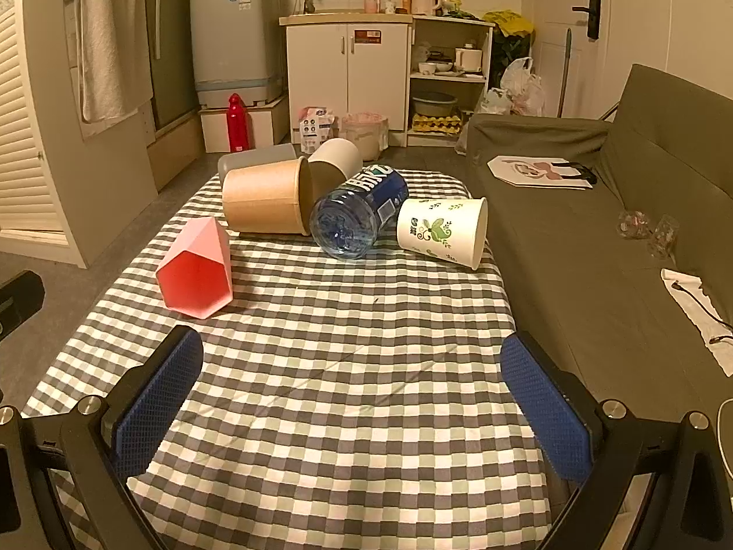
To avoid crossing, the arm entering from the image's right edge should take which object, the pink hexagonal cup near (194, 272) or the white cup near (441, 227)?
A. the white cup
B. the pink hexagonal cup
A
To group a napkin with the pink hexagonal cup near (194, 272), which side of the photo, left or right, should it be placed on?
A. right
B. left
B
